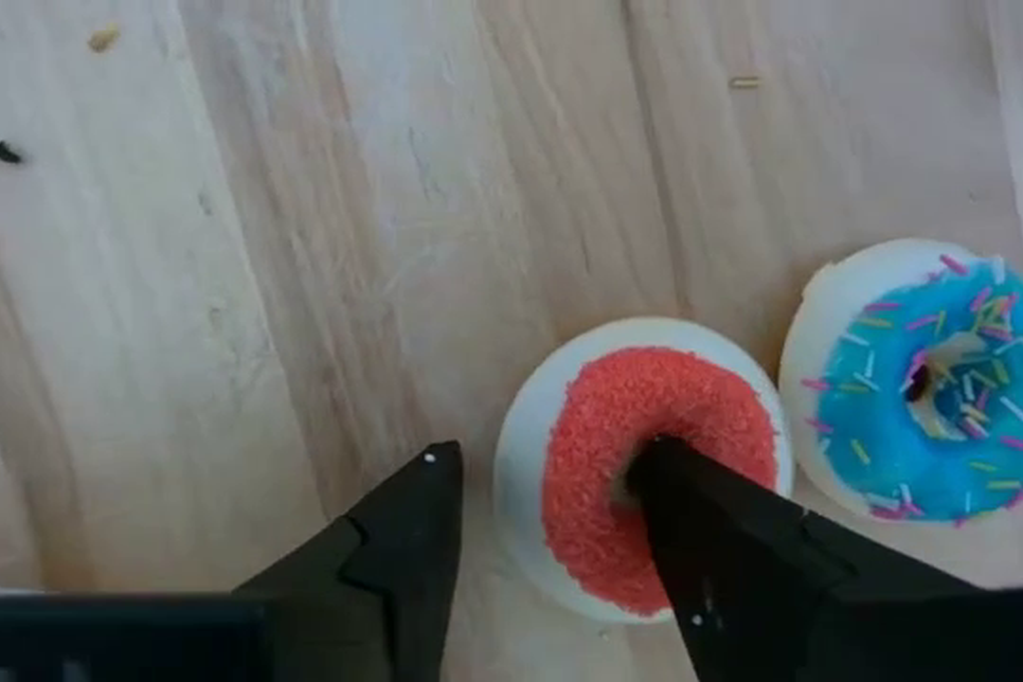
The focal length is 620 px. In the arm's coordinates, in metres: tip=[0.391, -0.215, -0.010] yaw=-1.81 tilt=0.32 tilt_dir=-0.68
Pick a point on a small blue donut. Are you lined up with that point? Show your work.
Small blue donut: at (931, 402)
Where the gripper would land: (546, 453)
Offset right in the picture ≈ 0.066 m
Offset up in the picture ≈ 0.009 m
Picture right, in the arm's axes = (cos(yaw), sin(yaw)) = (cos(-1.81), sin(-1.81)) = (-0.237, -0.972)
Picture up, in the arm's axes = (-sin(yaw), cos(yaw)) = (0.972, -0.237)
Move = offset right × picture right + offset up × picture up = 0.066 × (-0.237, -0.972) + 0.009 × (0.972, -0.237) = (-0.007, -0.066) m
Goal = tip + move = (0.391, -0.215) + (-0.007, -0.066) = (0.384, -0.281) m
Distance to move = √((-0.007)² + (-0.066)²) = 0.066 m
Lined up (within 0.02 m)? 0.066 ≥ 0.02, so no
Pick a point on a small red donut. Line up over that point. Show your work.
Small red donut: at (592, 421)
Where the gripper would land: (546, 453)
Offset right in the picture ≈ 0.002 m
Offset up in the picture ≈ 0.009 m
Picture right, in the arm's axes = (cos(yaw), sin(yaw)) = (cos(-1.81), sin(-1.81)) = (-0.237, -0.972)
Picture up, in the arm's axes = (-sin(yaw), cos(yaw)) = (0.972, -0.237)
Move = offset right × picture right + offset up × picture up = 0.002 × (-0.237, -0.972) + 0.009 × (0.972, -0.237) = (0.008, -0.004) m
Goal = tip + move = (0.391, -0.215) + (0.008, -0.004) = (0.399, -0.219) m
Distance to move = √(0.008² + (-0.004)²) = 0.009 m
Lined up before the move (within 0.02 m)? 0.009 < 0.02, so yes
